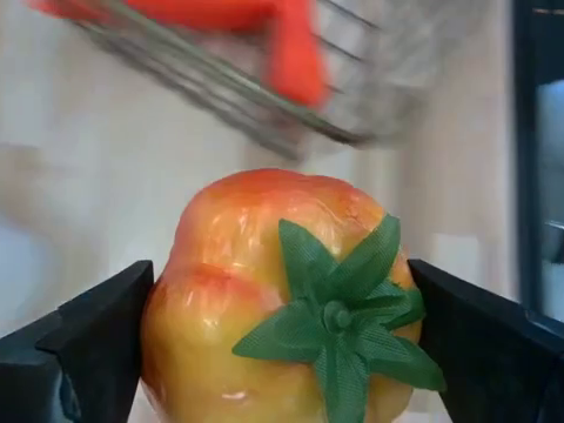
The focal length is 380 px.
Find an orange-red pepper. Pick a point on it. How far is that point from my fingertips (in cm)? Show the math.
Where the fingertips would meet: pixel (279, 281), depth ≈ 11.0 cm
Orange-red pepper: pixel (275, 299), depth ≈ 8.6 cm
Forward = object depth - fingertip depth = 8.6 - 11.0 = -2.4 cm
Right of the fingertips ≈ -0.3 cm
Down from the fingertips ≈ 0.0 cm
Straight-line distance = √(forward² + right² + down²) = √((-2.4)² + (-0.3)² + 0.0²) = 2.4 cm
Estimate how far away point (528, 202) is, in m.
0.243
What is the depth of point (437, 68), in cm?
25.7
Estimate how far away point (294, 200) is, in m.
0.094
